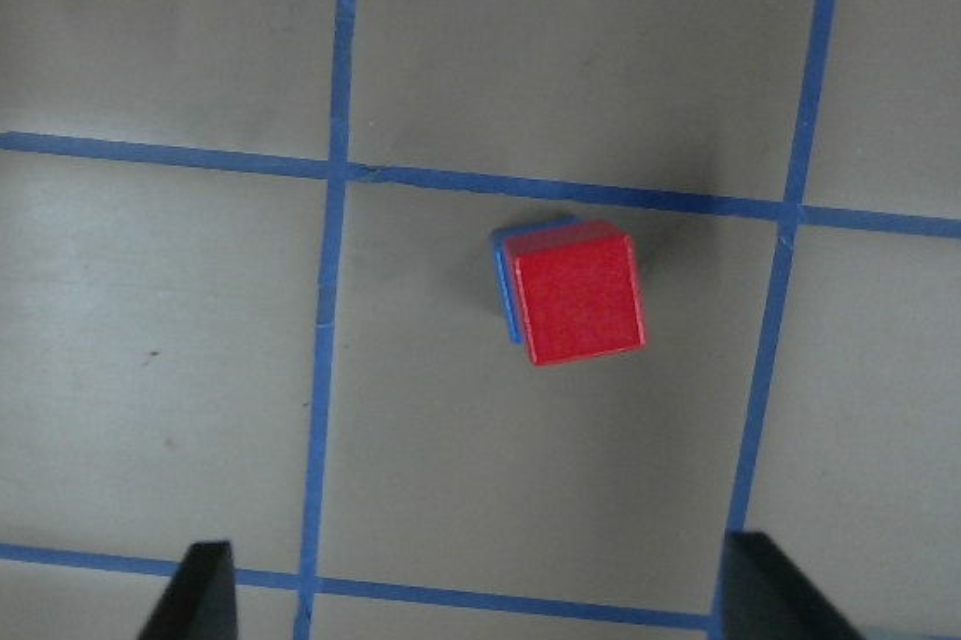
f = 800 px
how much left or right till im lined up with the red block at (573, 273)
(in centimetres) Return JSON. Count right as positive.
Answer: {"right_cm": 5.3}
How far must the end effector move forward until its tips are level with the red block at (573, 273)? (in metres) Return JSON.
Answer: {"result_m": 0.175}
